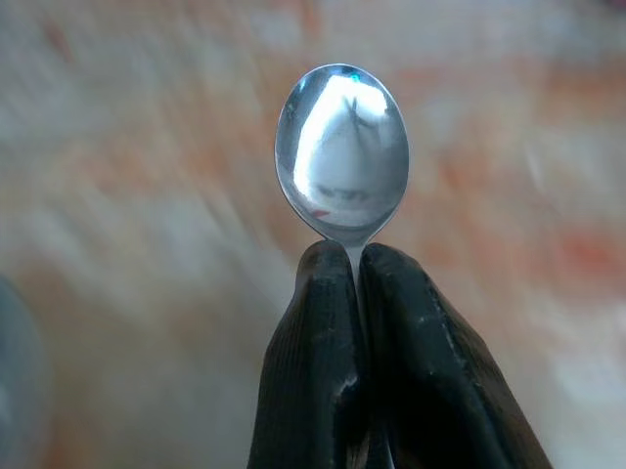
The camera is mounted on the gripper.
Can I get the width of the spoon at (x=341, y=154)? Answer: 1.7 in
